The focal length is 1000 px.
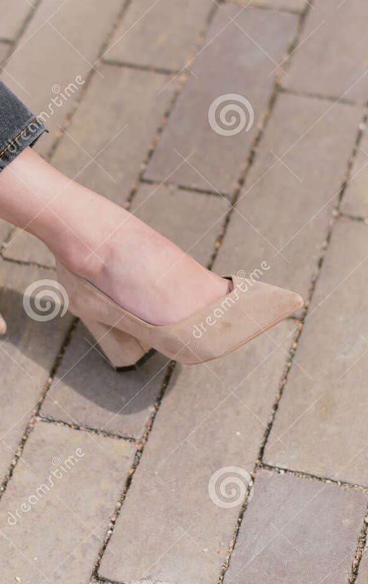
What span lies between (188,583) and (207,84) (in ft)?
3.99

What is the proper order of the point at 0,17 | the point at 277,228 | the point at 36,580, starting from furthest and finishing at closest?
the point at 0,17
the point at 277,228
the point at 36,580

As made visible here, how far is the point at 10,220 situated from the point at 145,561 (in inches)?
25.1

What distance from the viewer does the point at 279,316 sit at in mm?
1785

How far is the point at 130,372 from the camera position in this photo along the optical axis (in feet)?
6.47

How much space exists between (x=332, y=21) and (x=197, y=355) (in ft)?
3.81

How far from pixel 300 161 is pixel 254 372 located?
1.84 feet

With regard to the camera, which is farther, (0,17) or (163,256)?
(0,17)

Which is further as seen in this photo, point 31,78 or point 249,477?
point 31,78

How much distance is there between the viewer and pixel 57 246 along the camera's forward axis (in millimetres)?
1806

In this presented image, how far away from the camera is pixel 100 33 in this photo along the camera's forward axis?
253cm

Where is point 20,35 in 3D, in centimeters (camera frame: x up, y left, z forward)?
(67, 43, 254)

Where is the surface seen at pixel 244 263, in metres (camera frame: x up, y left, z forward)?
(0.06, -0.13, 2.11)

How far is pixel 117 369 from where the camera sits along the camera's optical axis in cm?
196

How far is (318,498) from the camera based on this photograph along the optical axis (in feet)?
5.91

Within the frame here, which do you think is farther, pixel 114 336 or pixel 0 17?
pixel 0 17

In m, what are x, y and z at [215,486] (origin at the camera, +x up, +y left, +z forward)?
(-0.35, -0.06, 1.82)

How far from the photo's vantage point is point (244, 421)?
6.24 feet

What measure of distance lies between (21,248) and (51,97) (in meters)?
0.45

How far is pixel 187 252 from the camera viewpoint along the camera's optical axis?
2.12 meters

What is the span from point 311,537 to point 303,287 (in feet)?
1.76

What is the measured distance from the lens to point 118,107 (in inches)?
93.7

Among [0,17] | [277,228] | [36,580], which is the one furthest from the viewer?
[0,17]
